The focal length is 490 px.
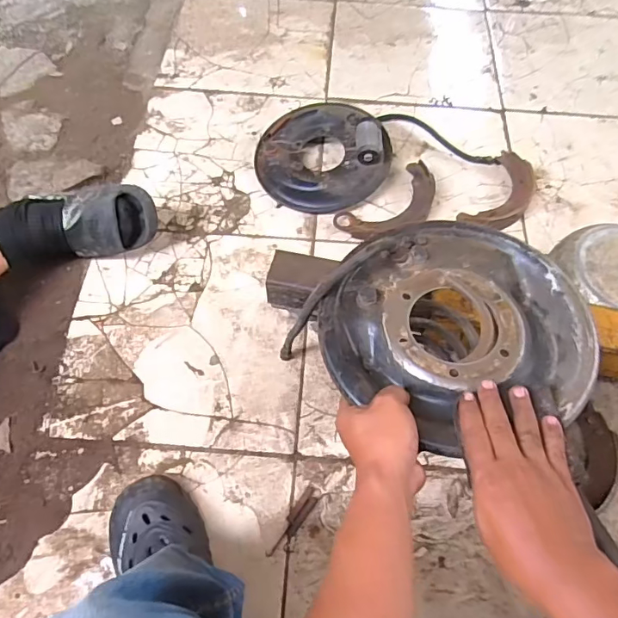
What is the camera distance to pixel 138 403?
77.7cm

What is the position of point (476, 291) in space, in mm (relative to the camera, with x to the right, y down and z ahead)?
(179, -19, 527)

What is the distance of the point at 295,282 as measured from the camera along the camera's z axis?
687mm

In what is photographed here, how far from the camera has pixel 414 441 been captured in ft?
1.353

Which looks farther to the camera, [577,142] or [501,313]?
[577,142]

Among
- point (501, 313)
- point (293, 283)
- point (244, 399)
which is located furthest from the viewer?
point (244, 399)

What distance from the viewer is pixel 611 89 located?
1.134 meters

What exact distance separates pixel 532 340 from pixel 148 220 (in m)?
0.627

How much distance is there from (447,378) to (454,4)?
1.222m

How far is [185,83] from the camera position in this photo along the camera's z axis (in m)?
1.126

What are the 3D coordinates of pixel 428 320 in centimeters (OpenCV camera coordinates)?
(16.2, 1.6, 66.9)

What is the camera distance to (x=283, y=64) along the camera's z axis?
1.168 meters

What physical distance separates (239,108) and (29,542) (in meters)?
0.902

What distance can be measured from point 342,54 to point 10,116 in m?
0.760

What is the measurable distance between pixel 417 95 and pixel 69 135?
30.11 inches

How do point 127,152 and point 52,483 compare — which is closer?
point 52,483

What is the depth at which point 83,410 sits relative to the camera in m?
0.774

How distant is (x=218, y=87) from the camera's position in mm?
1126

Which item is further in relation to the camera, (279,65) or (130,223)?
(279,65)

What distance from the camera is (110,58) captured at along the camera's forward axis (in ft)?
3.838

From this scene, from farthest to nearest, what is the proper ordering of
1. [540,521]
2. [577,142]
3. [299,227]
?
[577,142], [299,227], [540,521]

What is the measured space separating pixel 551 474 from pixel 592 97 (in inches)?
41.58

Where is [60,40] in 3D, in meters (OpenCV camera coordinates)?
(-0.609, -0.657, 1.209)
